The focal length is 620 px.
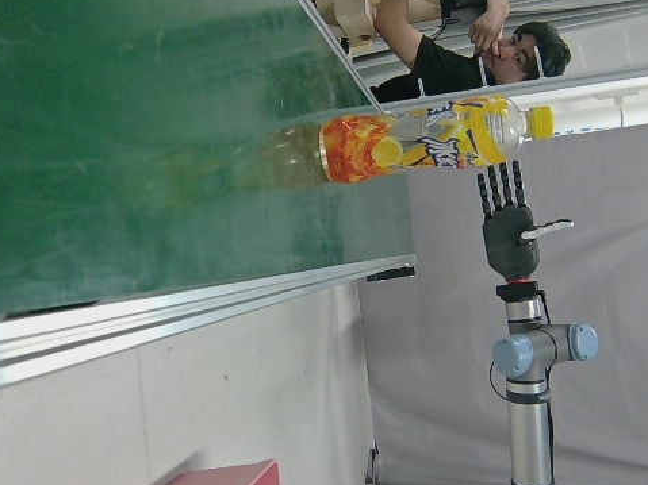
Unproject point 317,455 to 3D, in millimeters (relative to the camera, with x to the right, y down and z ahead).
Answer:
(-12, 397, 1169)

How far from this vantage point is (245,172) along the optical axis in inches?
15.25

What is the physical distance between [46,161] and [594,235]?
5.225ft

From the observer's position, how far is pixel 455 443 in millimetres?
1687

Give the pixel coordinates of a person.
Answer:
[447, 70]

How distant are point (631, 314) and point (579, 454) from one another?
15.13 inches

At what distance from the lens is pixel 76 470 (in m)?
0.52

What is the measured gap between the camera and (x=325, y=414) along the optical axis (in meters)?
1.26

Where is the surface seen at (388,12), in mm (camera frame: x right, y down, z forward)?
(212, -750, 2015)

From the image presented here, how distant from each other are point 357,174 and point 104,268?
0.44m

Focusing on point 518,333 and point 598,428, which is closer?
point 518,333

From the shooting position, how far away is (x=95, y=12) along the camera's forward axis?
0.784 feet

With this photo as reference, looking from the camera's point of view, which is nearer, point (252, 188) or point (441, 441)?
point (252, 188)

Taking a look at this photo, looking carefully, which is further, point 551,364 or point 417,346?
point 417,346

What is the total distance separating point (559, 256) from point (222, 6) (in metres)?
1.41

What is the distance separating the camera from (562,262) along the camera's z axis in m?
1.61

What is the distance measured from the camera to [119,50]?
25.4 cm

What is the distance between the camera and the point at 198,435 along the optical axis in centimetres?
73.2
